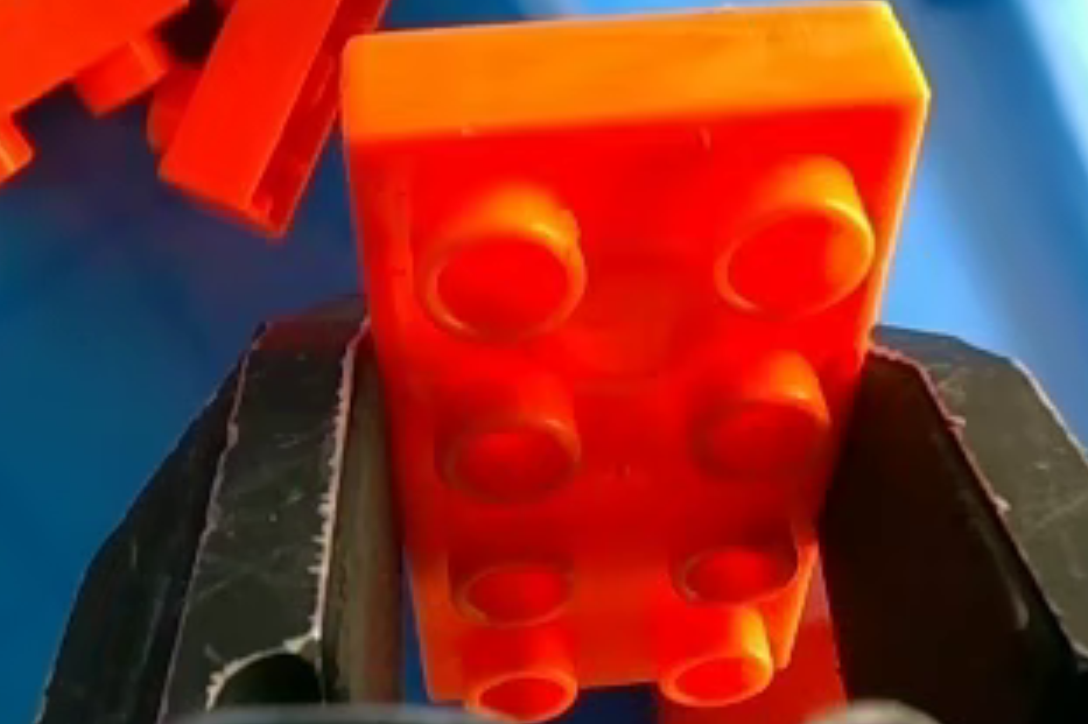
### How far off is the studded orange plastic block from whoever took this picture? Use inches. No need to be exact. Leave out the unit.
3

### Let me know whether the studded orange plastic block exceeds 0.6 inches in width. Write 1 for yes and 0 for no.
1

